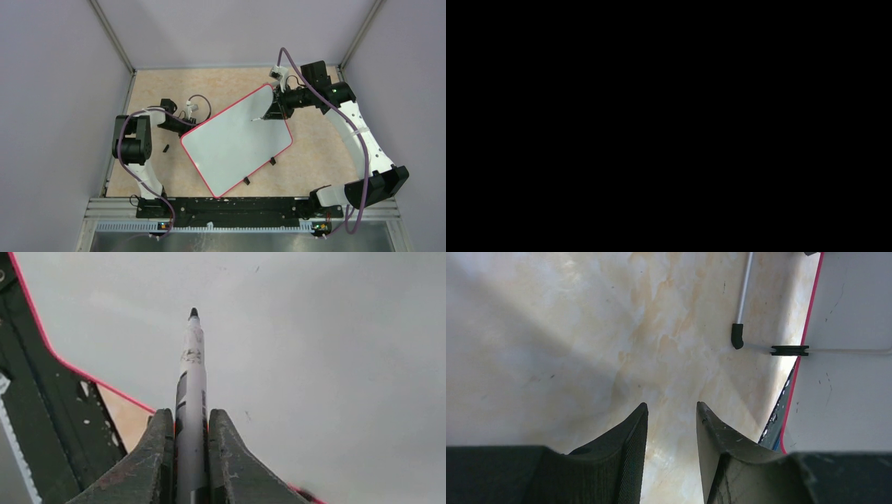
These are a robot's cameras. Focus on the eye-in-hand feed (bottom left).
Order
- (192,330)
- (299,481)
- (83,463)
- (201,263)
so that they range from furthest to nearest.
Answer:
(83,463) > (299,481) > (201,263) > (192,330)

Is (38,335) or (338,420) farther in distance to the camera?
(38,335)

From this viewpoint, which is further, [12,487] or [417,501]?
[12,487]

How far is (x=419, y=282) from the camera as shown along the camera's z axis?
206 mm

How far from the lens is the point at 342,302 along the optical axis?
0.787 ft

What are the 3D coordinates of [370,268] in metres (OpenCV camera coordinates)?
(0.068, -0.051, 0.218)

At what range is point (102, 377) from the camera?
0.463 m

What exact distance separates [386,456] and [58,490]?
14.07 inches

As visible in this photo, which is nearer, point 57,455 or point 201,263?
point 201,263

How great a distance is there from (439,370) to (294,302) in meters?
0.082

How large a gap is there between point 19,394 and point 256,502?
1.679ft

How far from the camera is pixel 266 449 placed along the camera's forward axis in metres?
0.373

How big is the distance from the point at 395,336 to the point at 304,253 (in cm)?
6.1

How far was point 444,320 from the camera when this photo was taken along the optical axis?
0.210 metres

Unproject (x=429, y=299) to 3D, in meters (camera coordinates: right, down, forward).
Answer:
(0.090, -0.035, 0.208)

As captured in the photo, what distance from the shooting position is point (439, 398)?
0.238 metres

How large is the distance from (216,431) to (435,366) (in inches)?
6.04

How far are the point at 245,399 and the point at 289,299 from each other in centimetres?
10.6

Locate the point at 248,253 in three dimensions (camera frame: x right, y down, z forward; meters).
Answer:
(0.014, -0.069, 0.257)

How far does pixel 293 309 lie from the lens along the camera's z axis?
0.871 ft

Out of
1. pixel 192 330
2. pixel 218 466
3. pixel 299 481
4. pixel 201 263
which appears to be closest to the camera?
pixel 218 466

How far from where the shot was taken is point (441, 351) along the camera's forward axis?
0.222 metres

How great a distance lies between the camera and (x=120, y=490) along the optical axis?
0.268 feet
